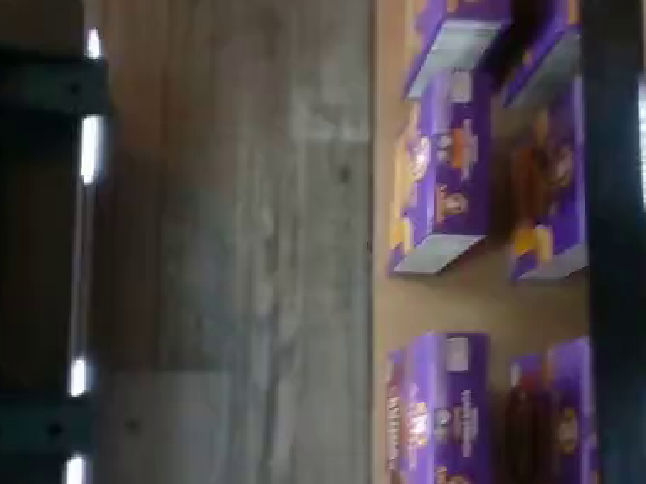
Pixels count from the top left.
From the camera, how far is the spot at pixel (539,91) in millimetres? Answer in JSON. Answer: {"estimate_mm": 984}
Guess how far the spot at pixel (433,313) is from the lens. Give it in millimetres. Answer in JSON. Answer: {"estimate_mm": 997}
Depth check: is the spot at pixel (0,229) in front of the spot at pixel (264,148) from the camera's point of view? Answer in JSON. Answer: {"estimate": true}
Give the depth of the spot at pixel (534,301) relative to the camera. Give it in millimetres. Answer in JSON. Answer: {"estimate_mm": 1009}
How far away does the spot at pixel (475,301) sit from the point where this was shot in millimetres? Answer in JSON. Answer: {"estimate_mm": 1003}
For this image, determine the depth of the spot at pixel (68,348). Give it in millimetres. Answer in JSON. Answer: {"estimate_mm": 700}
